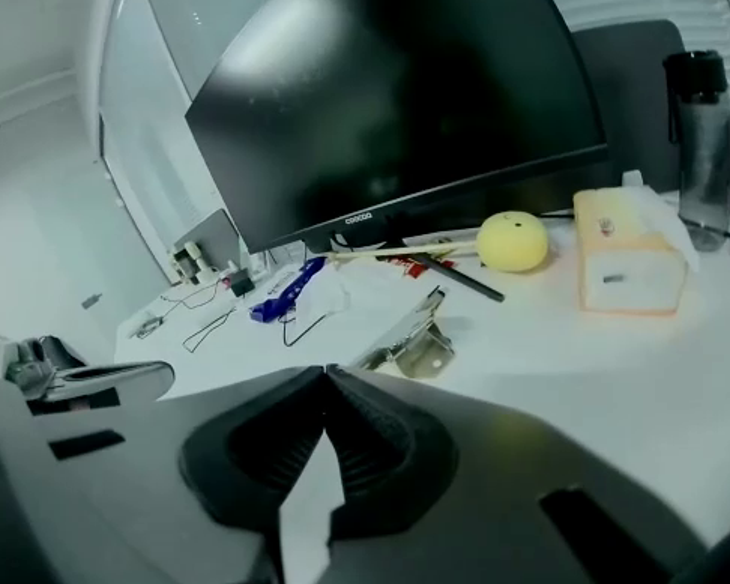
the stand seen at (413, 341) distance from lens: 22 cm.
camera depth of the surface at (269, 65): 20 cm.
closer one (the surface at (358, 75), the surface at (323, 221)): The surface at (358, 75).
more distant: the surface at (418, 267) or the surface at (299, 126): The surface at (418, 267).
